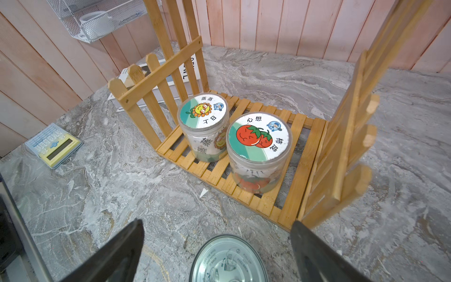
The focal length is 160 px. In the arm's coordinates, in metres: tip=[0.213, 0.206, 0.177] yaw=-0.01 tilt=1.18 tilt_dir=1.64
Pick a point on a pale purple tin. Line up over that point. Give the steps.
Pale purple tin: at (227, 261)
Spot straight below the gripper: (232, 251)
Gap right in the image ≈ -0.005 m
Gap up in the image ≈ -0.008 m
Image right, in the arm's axes = (cos(yaw), sin(yaw)) = (cos(-0.01), sin(-0.01)) = (1.000, -0.010)
Image up, in the arm's axes = (-sin(yaw), cos(yaw)) = (0.010, 1.000)
Move = gap right × image right + gap up × image up = -0.005 × (1.000, -0.010) + (-0.008) × (0.010, 1.000) = (-0.005, -0.008) m
Goal = tip + move = (0.213, 0.206) + (-0.005, -0.008) = (0.208, 0.198) m
Length of the move = √((-0.005)² + (-0.008)²) = 0.009 m
Lined up to begin with (within 0.02 m)? 0.009 < 0.02, so yes
